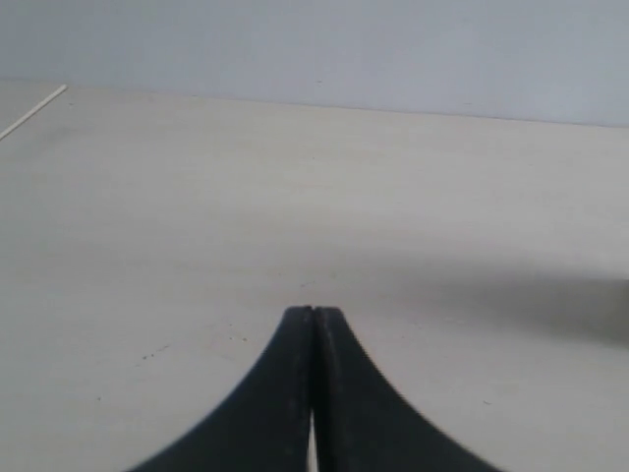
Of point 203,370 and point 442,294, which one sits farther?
point 442,294

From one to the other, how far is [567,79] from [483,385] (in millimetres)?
432

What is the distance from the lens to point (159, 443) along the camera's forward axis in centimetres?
24.4

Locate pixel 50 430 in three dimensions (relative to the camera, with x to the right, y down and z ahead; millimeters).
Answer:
(-132, 109, 246)

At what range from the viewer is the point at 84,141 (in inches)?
19.14

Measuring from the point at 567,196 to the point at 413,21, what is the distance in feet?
0.81

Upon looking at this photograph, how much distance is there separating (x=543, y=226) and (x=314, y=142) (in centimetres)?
23.9

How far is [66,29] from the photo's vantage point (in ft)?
1.83

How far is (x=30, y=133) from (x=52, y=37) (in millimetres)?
143

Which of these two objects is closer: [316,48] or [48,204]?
[48,204]

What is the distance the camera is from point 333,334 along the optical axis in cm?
9.9

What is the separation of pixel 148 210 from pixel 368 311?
0.20 m

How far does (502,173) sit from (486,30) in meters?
0.17

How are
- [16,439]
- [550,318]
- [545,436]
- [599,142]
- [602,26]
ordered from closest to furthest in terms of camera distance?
1. [16,439]
2. [545,436]
3. [550,318]
4. [602,26]
5. [599,142]

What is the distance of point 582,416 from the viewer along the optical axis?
0.899ft

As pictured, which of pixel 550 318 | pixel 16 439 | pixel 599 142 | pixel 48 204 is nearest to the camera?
pixel 16 439

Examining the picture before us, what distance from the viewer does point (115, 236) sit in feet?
1.22

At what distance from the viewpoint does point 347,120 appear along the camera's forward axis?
1.892 ft

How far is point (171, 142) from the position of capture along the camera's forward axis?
19.66 inches

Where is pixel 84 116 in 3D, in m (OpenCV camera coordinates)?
(-0.248, -0.106, 0.530)

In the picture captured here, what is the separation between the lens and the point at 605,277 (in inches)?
14.75

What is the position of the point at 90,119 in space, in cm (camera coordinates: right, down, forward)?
(-23.9, -10.2, 52.7)

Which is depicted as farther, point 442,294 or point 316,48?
point 316,48
